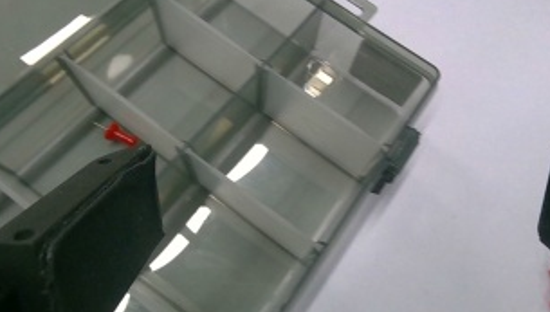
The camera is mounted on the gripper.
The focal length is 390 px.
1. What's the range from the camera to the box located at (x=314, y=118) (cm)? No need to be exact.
17 cm
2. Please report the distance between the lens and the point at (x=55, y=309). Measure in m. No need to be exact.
0.06 m
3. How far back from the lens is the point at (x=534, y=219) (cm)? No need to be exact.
19 cm
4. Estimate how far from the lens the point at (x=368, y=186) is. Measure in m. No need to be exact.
0.16 m
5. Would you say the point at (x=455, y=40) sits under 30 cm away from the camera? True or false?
true
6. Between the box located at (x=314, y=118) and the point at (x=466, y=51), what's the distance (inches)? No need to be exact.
5 in
